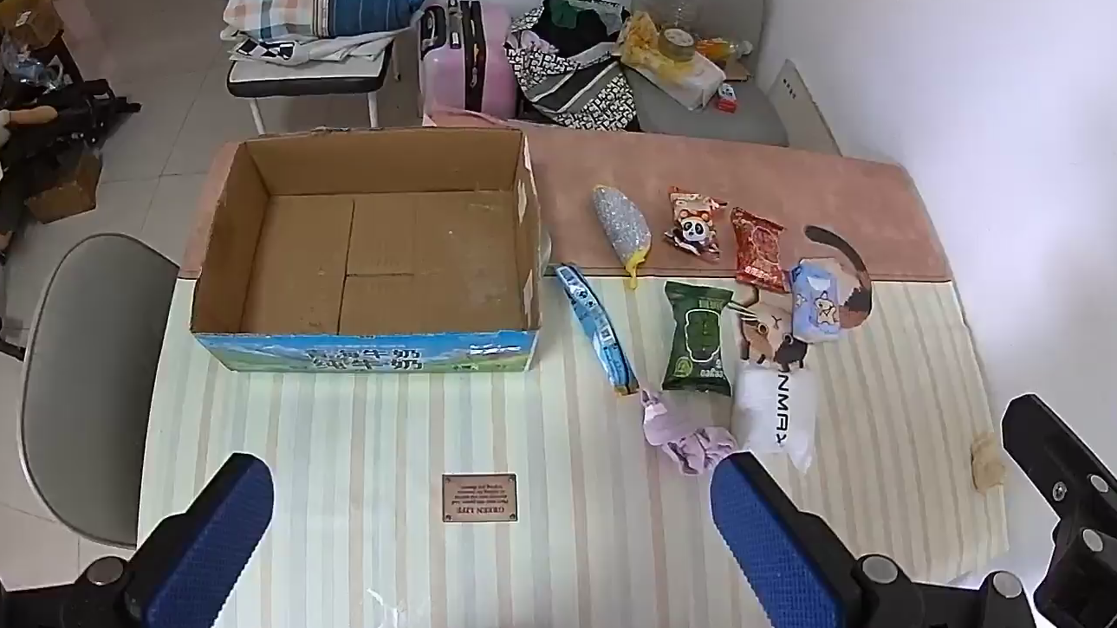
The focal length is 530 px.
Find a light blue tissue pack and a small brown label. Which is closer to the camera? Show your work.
Light blue tissue pack: pixel (821, 306), depth ≈ 59.2 cm
Small brown label: pixel (478, 496), depth ≈ 50.5 cm
Compare the depths: 50.5 < 59.2
Closer to the camera: small brown label
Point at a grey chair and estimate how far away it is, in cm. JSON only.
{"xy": [79, 395], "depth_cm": 44.9}
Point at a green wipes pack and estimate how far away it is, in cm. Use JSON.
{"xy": [699, 335], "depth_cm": 55.2}
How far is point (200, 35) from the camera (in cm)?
193.3
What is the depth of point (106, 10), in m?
2.107
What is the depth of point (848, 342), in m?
0.601
